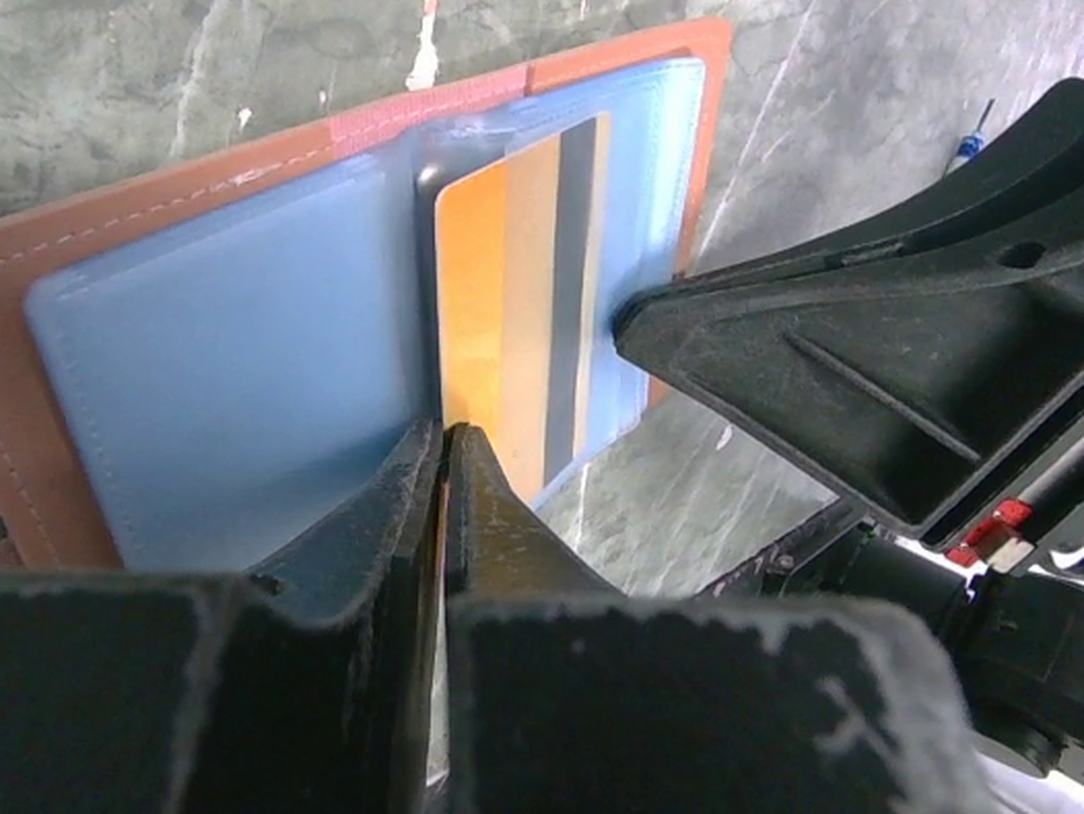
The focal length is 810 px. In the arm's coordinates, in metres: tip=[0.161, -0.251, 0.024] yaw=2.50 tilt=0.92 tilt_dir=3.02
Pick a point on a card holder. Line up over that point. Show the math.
Card holder: pixel (240, 357)
Spot straight below the gripper: (417, 412)
Offset right in the picture ≈ -0.043 m
Offset up in the picture ≈ 0.032 m
Picture right, in the arm's axes = (cos(yaw), sin(yaw)) = (cos(2.50), sin(2.50)) = (-0.801, 0.598)
Picture up, in the arm's axes = (-sin(yaw), cos(yaw)) = (-0.598, -0.801)
Move = offset right × picture right + offset up × picture up = -0.043 × (-0.801, 0.598) + 0.032 × (-0.598, -0.801) = (0.015, -0.051) m
Target = tip + move = (0.161, -0.251) + (0.015, -0.051) = (0.176, -0.302) m
Distance to move = √(0.015² + (-0.051)²) = 0.053 m
Lined up to begin with (within 0.02 m)? 0.053 ≥ 0.02, so no
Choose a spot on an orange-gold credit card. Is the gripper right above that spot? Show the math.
Orange-gold credit card: pixel (518, 227)
Spot straight below the gripper: (417, 412)
Offset right in the picture ≈ 0.015 m
Offset up in the picture ≈ 0.037 m
Picture right, in the arm's axes = (cos(yaw), sin(yaw)) = (cos(2.50), sin(2.50)) = (-0.801, 0.598)
Picture up, in the arm's axes = (-sin(yaw), cos(yaw)) = (-0.598, -0.801)
Move = offset right × picture right + offset up × picture up = 0.015 × (-0.801, 0.598) + 0.037 × (-0.598, -0.801) = (-0.034, -0.021) m
Target = tip + move = (0.161, -0.251) + (-0.034, -0.021) = (0.127, -0.272) m
Distance to move = √((-0.034)² + (-0.021)²) = 0.040 m
Lined up (within 0.02 m)? 0.040 ≥ 0.02, so no
